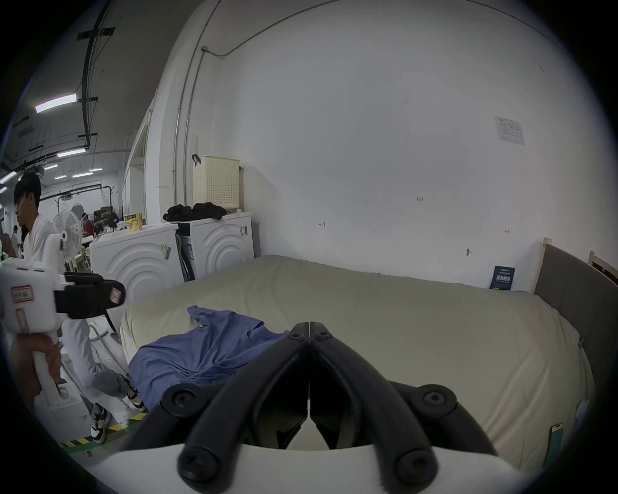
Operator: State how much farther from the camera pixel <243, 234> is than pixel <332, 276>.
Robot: 0.375 m.
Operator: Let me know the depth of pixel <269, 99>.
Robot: 1.252 m.
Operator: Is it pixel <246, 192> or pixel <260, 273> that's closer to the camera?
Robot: Pixel <260, 273>.
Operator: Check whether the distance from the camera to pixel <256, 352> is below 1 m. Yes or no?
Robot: Yes.
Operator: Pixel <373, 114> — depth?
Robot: 0.915 m.
